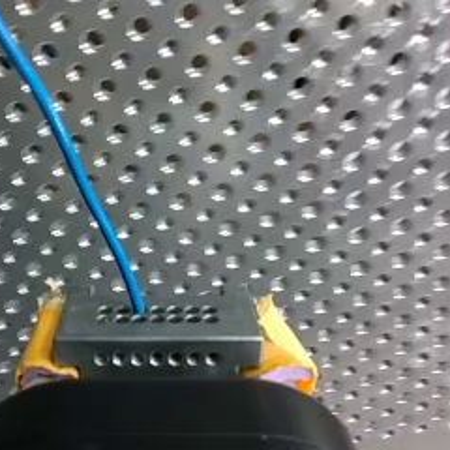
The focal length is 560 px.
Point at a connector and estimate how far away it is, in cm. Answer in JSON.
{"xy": [160, 340], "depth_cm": 11.0}
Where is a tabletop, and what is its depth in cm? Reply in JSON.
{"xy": [357, 141], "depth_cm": 25.2}
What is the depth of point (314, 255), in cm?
28.4
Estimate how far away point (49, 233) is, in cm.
27.9
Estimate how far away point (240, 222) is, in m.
0.27
